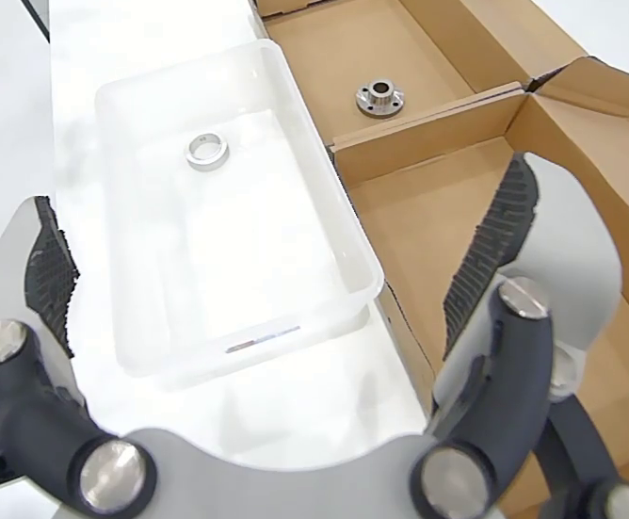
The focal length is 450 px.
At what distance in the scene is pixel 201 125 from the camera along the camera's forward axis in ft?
1.715

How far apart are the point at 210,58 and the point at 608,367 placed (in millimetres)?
466

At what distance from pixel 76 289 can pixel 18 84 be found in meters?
1.384

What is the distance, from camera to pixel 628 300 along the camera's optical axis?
416 millimetres

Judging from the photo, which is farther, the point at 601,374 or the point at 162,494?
the point at 601,374

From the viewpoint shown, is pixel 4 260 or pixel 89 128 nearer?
pixel 4 260

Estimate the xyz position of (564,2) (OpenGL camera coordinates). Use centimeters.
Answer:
(91.3, 92.5, -152.4)

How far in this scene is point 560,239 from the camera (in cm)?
8.1

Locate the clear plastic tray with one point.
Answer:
(254, 343)

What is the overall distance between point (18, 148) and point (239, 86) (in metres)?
1.163

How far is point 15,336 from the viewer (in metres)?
0.081

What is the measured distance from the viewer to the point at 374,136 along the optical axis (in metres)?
0.426

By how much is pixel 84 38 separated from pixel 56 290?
0.664m

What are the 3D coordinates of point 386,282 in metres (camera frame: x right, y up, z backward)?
(0.058, -0.018, -0.403)

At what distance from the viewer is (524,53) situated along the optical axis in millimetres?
501

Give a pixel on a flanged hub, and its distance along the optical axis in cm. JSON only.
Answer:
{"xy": [379, 100], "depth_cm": 50.7}

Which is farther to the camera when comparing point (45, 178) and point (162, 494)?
point (45, 178)

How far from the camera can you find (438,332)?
415 millimetres

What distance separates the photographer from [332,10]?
59.9 cm
